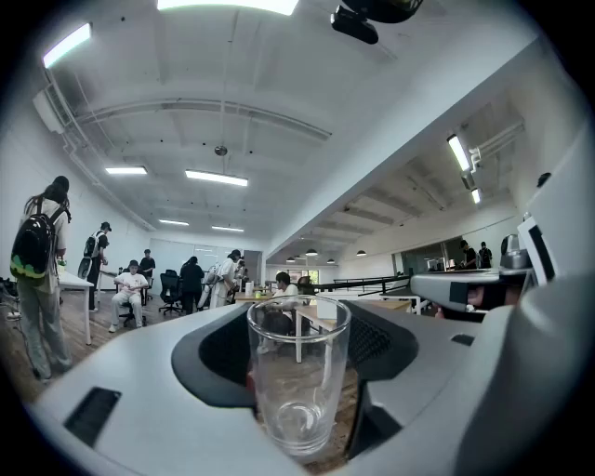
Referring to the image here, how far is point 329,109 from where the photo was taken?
1680 mm

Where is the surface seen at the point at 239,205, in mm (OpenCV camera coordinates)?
(-2145, -1131, 5043)

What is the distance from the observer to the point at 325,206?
83.78 inches

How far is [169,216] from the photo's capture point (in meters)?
5.038

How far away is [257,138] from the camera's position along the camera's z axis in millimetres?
2415

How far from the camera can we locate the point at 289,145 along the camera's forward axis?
2624 mm

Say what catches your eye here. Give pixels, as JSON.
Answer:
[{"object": "cup", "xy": [297, 372]}]

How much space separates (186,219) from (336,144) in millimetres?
6558

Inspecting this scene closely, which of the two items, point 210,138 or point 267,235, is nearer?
point 210,138

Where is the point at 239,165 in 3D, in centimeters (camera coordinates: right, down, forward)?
(-139.5, -174.5, 311.1)

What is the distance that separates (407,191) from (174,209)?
890.3cm

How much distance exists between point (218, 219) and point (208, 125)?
15.085 feet

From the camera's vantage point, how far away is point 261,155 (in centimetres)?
288.4

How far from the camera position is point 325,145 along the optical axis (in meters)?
2.331

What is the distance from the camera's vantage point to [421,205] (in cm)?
460.4

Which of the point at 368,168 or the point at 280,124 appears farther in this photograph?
the point at 280,124

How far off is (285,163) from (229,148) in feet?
4.361

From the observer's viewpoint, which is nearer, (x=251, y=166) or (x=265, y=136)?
(x=265, y=136)
